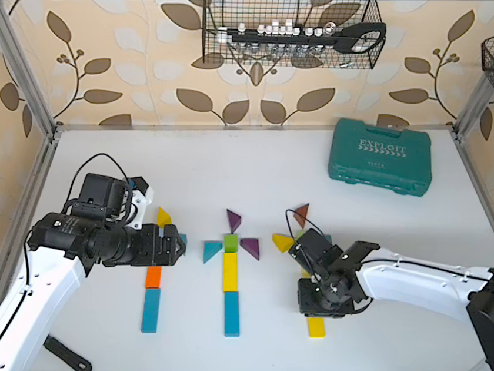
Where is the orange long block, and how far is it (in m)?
(154, 275), 0.949 m
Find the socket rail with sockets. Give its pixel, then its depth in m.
(357, 37), 0.837 m
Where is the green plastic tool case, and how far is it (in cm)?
(360, 153), 110.9 cm
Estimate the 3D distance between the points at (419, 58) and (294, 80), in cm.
31.6
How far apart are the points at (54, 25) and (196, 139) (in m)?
0.46
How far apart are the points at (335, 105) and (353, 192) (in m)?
0.26
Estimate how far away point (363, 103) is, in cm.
119.6
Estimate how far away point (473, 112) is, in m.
1.19
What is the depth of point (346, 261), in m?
0.66
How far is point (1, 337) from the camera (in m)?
0.44
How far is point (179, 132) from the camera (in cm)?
122.0
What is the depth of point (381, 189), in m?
1.07
